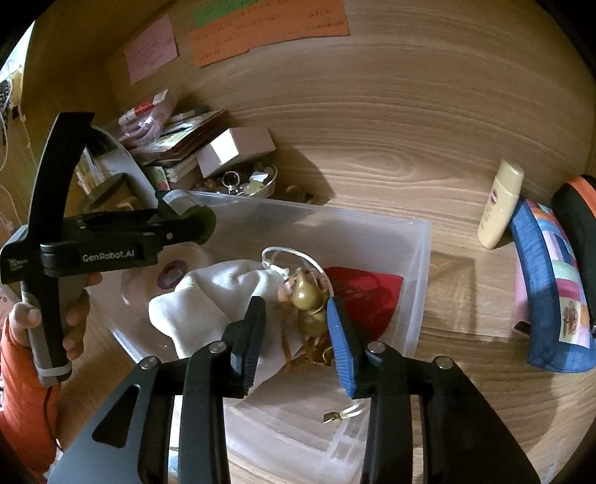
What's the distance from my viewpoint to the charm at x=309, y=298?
Approximately 12.2cm
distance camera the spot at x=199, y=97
Approximately 26.5cm
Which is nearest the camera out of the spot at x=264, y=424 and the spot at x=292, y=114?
The spot at x=264, y=424
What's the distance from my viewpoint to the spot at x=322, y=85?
Approximately 20.5cm
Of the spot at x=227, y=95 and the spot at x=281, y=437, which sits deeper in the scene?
The spot at x=227, y=95
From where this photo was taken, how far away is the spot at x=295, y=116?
Approximately 24.5cm
